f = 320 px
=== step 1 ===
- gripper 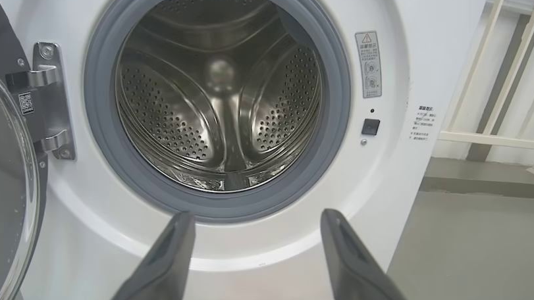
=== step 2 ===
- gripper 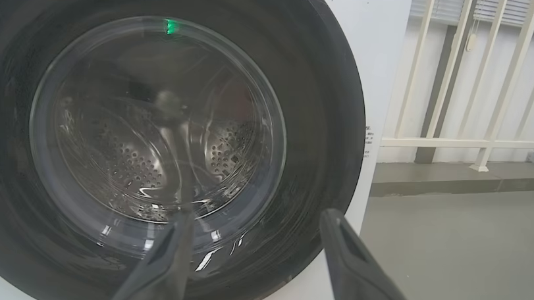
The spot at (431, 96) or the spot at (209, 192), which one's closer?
the spot at (209, 192)
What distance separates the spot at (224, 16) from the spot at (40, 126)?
about 9.4 inches
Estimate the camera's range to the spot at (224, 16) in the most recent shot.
about 13.8 inches
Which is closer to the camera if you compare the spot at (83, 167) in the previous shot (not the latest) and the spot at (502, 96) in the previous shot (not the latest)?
the spot at (83, 167) in the previous shot (not the latest)
